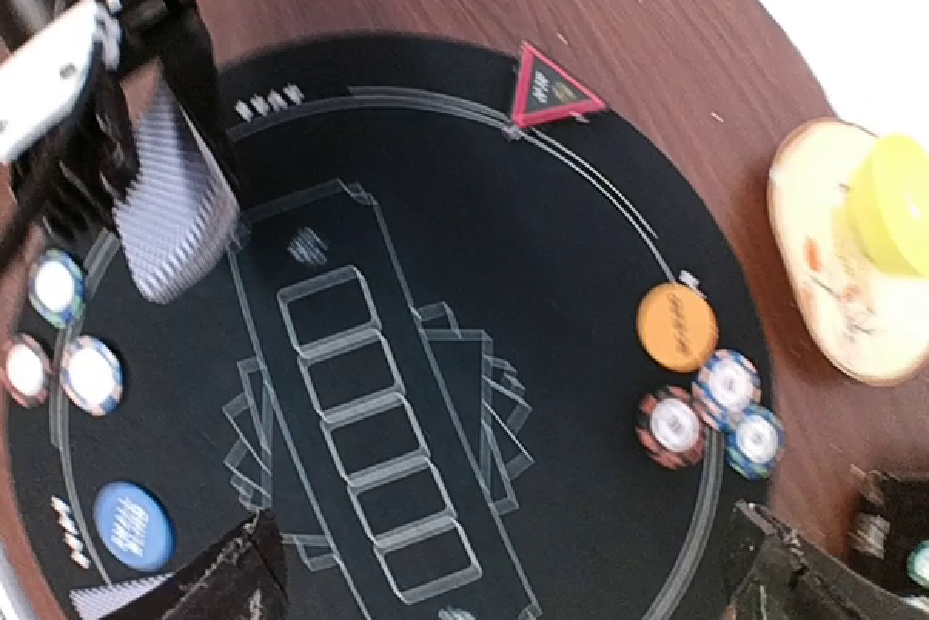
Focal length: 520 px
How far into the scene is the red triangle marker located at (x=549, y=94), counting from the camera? 30.6 centimetres
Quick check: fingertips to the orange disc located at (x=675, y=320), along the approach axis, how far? 19.5 centimetres
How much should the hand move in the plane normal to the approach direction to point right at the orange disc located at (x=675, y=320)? right: 10.0 centimetres, down: 5.8 centimetres
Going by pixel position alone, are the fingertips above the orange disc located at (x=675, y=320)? no
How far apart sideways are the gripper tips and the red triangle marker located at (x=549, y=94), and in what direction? right: 2.7 centimetres
